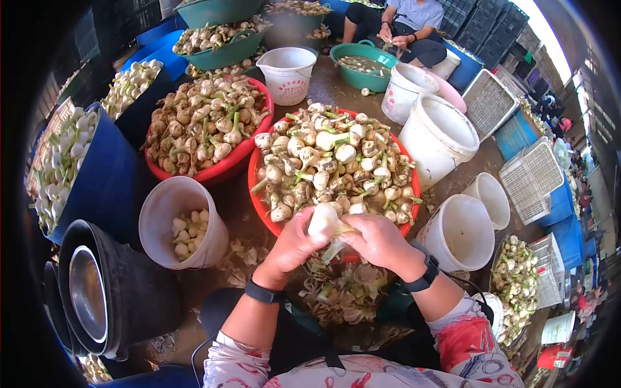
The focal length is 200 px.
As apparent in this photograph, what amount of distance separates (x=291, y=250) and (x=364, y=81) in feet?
3.957

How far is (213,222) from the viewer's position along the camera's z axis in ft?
1.508

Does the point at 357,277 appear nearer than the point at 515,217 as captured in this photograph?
Yes

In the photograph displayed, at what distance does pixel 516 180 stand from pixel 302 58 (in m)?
1.724

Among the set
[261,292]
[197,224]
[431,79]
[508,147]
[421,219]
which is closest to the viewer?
[261,292]

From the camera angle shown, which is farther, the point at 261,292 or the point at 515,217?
the point at 515,217

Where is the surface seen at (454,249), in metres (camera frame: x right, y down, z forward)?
(0.585, 0.243, 0.756)

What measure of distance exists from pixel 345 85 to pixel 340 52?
0.316 metres

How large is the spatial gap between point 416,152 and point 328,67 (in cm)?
105.7

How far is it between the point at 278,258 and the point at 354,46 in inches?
63.69

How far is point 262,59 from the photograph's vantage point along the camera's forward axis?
0.785 meters

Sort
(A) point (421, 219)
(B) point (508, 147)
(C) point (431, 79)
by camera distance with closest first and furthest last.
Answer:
(A) point (421, 219) → (C) point (431, 79) → (B) point (508, 147)

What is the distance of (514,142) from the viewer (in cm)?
119.4

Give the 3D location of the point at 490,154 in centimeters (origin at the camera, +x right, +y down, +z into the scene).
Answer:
(143.2, -36.8, 129.1)

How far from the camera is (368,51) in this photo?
4.126 ft

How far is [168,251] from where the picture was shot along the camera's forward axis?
507mm

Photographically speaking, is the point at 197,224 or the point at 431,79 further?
the point at 431,79

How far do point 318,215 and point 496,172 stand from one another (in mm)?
1678

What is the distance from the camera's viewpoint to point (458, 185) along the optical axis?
3.285 feet

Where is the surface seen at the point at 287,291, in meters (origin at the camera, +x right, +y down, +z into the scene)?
(-0.130, 0.314, 0.596)

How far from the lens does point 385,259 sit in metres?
0.266

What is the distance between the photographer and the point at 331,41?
155.6cm

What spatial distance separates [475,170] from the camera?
1131 millimetres
